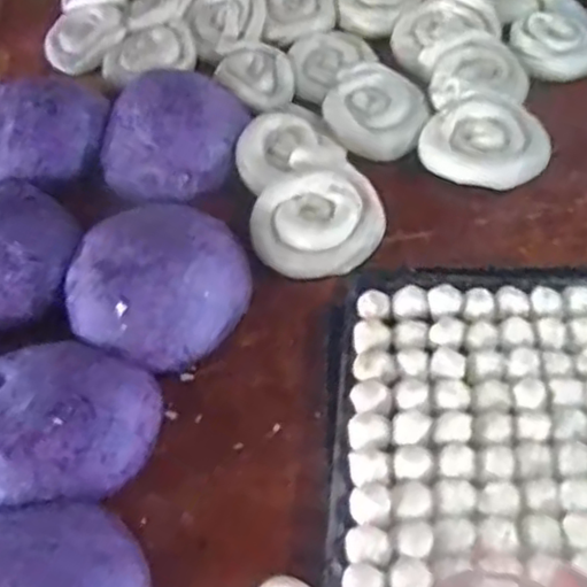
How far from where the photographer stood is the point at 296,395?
2.028 feet

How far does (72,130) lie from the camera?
0.769m

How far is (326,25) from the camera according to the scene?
839mm

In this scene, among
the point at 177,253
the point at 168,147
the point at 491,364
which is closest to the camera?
the point at 491,364

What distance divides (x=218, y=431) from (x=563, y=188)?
384 mm

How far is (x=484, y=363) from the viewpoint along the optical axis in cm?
56.1

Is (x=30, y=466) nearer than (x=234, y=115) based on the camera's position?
Yes

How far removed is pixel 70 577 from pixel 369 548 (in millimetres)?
201

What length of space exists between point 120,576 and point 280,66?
536mm

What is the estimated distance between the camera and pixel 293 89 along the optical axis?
791mm

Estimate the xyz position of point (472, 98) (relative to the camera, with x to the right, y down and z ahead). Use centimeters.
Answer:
(17.9, -19.5, 71.1)

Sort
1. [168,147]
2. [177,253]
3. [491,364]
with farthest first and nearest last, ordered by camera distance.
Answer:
[168,147] → [177,253] → [491,364]

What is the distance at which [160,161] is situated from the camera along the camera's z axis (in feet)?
2.336

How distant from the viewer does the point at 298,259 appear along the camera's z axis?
26.25 inches

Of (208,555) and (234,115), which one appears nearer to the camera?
(208,555)

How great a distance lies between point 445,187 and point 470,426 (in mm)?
250

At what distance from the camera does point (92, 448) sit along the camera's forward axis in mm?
572

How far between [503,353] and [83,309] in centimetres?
35.2

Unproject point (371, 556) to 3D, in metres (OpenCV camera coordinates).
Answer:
(0.053, 0.175, 0.509)

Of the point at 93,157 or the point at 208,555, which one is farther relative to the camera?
the point at 93,157

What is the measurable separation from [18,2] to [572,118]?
0.829 meters

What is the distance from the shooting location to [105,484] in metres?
0.578

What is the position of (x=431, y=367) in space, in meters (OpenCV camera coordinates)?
(0.106, 0.055, 0.566)
